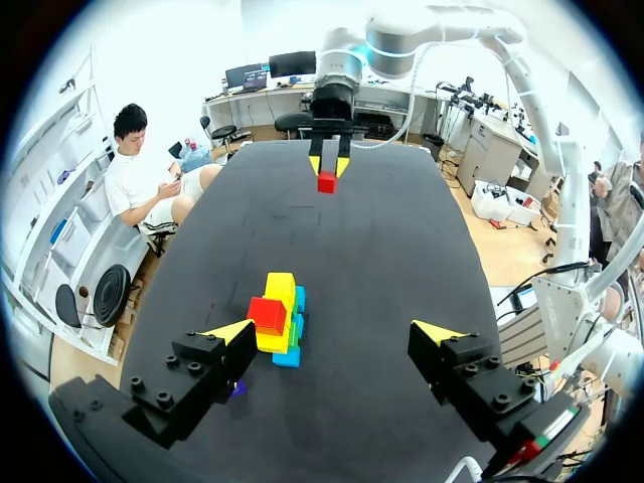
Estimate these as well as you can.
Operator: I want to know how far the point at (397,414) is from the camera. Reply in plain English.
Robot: Estimated at 20.8 centimeters.
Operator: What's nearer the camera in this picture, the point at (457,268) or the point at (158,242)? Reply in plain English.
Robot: Going with the point at (457,268).
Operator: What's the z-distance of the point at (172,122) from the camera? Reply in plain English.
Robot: I'd say 155.4 centimeters.
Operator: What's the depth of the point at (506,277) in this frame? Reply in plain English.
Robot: Estimated at 118.1 centimeters.
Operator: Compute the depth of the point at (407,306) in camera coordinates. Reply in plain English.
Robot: It's 31.2 centimeters away.
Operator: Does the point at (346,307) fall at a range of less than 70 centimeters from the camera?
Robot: Yes.
